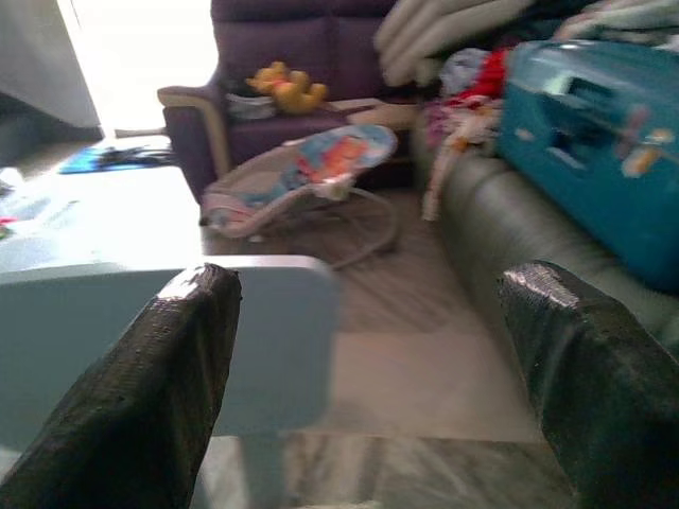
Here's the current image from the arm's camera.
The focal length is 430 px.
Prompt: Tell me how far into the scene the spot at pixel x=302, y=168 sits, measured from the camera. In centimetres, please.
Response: 143.8 centimetres.

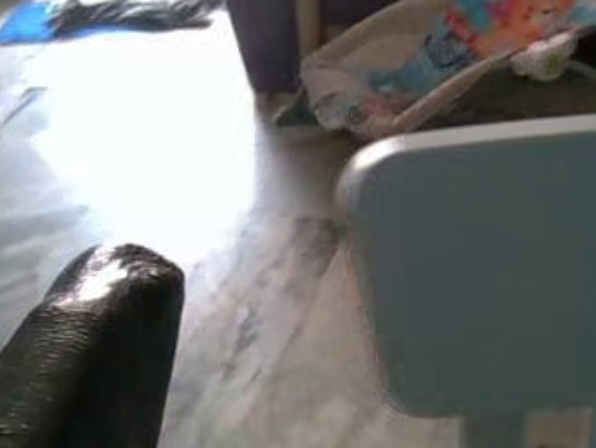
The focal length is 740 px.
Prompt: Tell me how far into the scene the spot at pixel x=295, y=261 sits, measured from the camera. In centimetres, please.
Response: 123.0 centimetres.

